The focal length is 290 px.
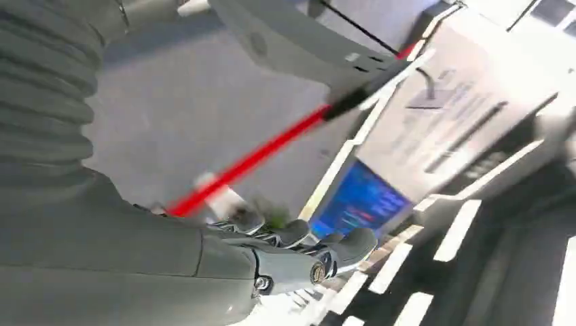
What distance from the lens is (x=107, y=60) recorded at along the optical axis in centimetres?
137.3

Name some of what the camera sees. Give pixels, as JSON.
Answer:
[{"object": "blue screen", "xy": [360, 202]}]
